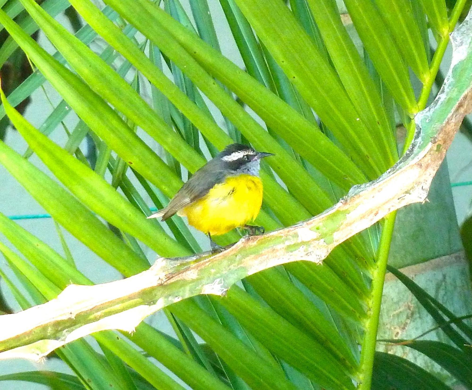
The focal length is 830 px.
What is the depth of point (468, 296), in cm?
85.9
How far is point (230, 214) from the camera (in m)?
0.756
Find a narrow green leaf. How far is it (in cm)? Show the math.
Pixel: (287, 340)
Opposite edges: (226, 295), (353, 387)
Span in the image = √((353 − 226)² + (387 − 295)²) = 157 px
Actual span ≈ 10.9 cm
Depth = focal length × actual span / span in the image = 830 × 10.9 / 157 = 57.6 cm
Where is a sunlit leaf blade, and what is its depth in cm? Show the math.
Pixel: (299, 311)
Opposite edges: (255, 273), (356, 363)
Span in the image = √((356 − 255)² + (363 − 273)²) = 135 px
Actual span ≈ 9.7 cm
Depth = focal length × actual span / span in the image = 830 × 9.7 / 135 = 59.6 cm
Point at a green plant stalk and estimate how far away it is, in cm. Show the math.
Pixel: (374, 304)
Opposite edges: (362, 389), (391, 212)
Span in the image = √((391 − 362)² + (389 − 212)²) = 179 px
Actual span ≈ 13.2 cm
Depth = focal length × actual span / span in the image = 830 × 13.2 / 179 = 61.2 cm
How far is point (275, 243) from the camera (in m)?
0.500
